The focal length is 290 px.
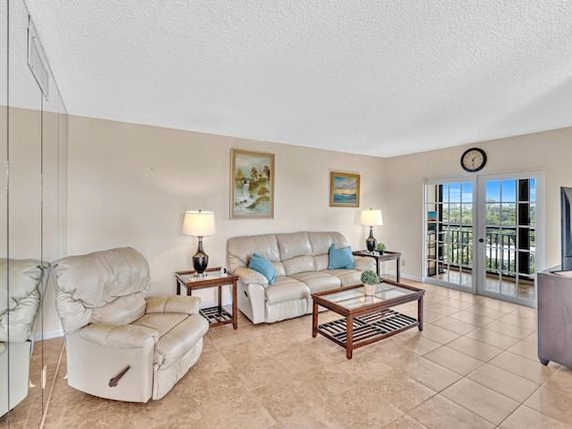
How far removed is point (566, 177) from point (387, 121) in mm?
2459

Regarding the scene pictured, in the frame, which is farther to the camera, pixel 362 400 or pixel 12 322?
pixel 362 400

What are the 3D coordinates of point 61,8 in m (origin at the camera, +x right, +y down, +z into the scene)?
(-1.18, -1.08, 1.54)

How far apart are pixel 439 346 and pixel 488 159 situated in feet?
10.1

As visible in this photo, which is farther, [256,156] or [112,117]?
[256,156]

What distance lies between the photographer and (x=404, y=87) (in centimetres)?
250

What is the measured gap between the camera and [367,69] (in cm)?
218

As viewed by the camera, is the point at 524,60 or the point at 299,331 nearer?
the point at 524,60

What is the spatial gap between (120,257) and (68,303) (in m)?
0.60

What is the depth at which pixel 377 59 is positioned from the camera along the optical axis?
2036 millimetres

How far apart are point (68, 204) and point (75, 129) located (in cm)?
82

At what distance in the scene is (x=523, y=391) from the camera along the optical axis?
2.22 m

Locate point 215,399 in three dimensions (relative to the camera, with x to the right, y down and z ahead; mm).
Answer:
(-514, 1353, 2134)

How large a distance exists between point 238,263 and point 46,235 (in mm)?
2126

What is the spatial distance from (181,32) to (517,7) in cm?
184

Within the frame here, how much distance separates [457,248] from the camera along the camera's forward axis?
4.95m

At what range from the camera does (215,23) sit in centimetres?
166

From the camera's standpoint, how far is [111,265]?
2536mm

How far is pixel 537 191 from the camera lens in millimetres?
3963

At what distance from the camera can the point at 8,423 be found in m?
1.27

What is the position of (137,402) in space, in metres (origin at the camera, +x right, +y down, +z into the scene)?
(-1.06, 1.34, 2.09)

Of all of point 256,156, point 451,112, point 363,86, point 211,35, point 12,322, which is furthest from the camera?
point 256,156

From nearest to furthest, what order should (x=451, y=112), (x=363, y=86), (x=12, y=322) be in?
1. (x=12, y=322)
2. (x=363, y=86)
3. (x=451, y=112)
